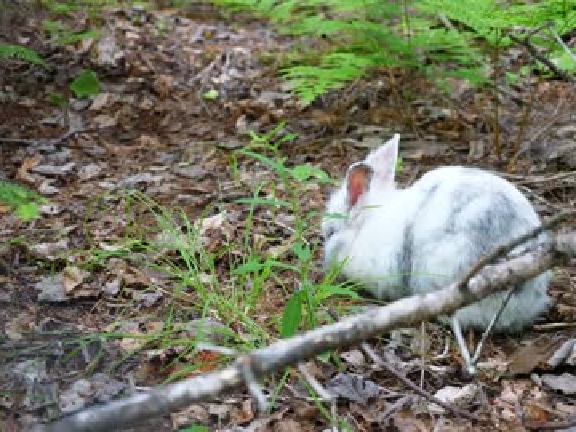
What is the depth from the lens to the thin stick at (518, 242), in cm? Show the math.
Edge pixels: (458, 284), (566, 211)
True size parallel to the image plane ≈ 38.9 cm
Size in pixels = √((566 − 458)² + (284 − 211)²) = 130 px
Focal length ≈ 820 px
Distance = focal length × true size / size in pixels = 820 × 38.9 / 130 = 245.4 cm
